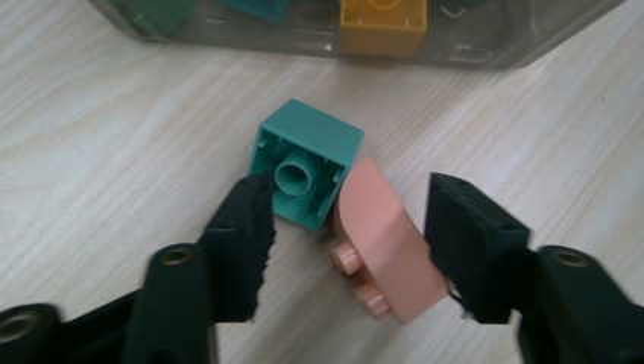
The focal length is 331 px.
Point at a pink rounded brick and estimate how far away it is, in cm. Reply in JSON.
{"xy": [387, 250], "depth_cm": 9.2}
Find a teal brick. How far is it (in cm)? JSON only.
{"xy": [307, 172], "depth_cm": 10.3}
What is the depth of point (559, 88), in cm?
14.9
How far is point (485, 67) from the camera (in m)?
0.142
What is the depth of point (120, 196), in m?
0.128
